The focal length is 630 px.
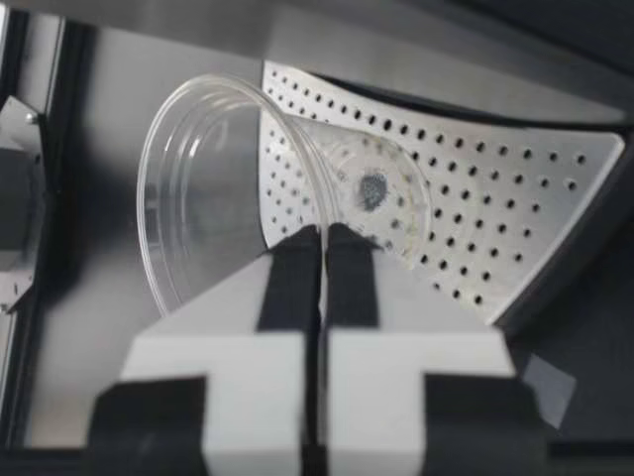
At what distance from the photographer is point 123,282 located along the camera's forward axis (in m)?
0.488

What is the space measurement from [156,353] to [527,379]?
0.200 m

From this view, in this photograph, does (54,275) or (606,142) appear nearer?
(606,142)

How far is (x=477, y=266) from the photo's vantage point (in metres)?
0.223

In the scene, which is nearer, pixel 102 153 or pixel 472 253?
pixel 472 253

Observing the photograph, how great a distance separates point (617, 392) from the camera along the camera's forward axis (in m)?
0.215

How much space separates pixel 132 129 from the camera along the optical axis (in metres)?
0.489

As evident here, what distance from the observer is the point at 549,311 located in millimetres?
234

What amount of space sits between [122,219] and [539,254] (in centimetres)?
36.6

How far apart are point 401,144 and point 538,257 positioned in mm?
73

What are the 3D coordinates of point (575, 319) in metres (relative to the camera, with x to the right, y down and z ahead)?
(0.093, 0.026, 0.226)

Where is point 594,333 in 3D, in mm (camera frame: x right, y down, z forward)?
(98, 30, 221)

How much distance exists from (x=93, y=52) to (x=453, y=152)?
0.426 m

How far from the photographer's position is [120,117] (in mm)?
506

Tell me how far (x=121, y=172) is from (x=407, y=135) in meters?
0.314

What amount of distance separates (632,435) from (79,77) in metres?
0.530

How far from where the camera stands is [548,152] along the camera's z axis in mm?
205

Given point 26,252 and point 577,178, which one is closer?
point 577,178

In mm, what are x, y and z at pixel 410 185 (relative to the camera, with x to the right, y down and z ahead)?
(37, -24, 243)

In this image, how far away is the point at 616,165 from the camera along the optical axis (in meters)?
0.190

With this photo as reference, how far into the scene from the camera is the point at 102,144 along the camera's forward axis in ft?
1.734
